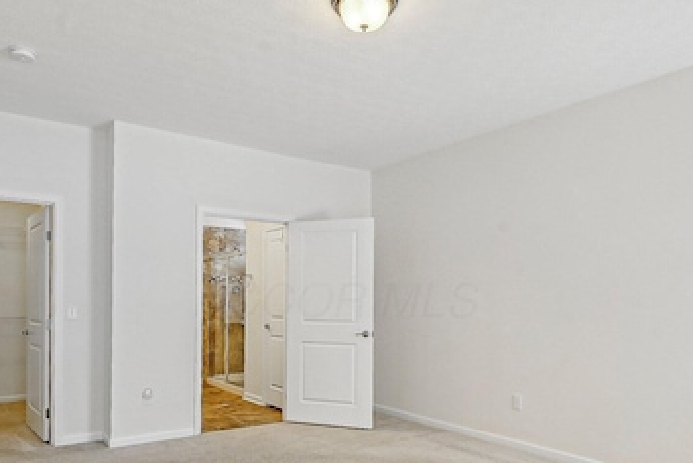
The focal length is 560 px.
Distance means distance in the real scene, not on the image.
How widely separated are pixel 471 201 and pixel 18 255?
17.0ft

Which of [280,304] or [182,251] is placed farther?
[280,304]

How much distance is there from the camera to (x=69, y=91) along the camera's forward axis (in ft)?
13.3

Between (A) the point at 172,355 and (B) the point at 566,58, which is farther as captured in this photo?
(A) the point at 172,355

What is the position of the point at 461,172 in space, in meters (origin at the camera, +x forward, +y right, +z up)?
(5.19, 1.05, 0.51)

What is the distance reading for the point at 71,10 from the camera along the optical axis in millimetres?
3002

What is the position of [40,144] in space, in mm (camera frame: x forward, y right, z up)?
(4636, -2441, 666)

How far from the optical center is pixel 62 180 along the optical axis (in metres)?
4.70

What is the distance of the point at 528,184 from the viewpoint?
456 cm

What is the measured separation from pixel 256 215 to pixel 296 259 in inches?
22.5

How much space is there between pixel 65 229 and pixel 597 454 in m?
4.46

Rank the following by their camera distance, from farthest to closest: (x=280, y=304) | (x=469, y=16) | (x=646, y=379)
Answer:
(x=280, y=304) → (x=646, y=379) → (x=469, y=16)

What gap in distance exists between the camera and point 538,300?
172 inches

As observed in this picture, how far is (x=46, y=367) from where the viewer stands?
14.9 ft

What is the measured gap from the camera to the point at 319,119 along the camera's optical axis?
4640 mm

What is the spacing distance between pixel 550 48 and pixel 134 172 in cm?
329

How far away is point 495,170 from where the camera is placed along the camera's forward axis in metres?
4.86

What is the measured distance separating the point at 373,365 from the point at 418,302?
0.78m

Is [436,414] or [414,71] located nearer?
[414,71]

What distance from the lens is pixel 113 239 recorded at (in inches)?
181

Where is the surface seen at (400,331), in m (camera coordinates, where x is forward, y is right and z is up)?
(5.68, 0.56, -1.05)

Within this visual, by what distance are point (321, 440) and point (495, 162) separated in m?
2.80

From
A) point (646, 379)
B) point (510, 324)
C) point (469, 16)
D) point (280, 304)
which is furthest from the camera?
point (280, 304)
